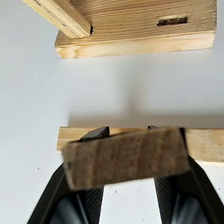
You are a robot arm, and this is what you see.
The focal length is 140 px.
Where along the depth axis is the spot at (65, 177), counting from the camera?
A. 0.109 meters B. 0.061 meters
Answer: B
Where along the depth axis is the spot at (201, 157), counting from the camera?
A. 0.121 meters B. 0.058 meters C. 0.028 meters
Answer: A
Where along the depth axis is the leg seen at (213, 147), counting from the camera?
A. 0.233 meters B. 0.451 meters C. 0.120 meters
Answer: C
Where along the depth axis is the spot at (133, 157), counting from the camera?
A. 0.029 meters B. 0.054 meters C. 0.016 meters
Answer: B
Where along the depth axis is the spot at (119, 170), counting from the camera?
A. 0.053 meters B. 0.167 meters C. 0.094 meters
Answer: A
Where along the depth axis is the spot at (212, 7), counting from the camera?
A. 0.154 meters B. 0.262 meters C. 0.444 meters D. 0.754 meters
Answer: A
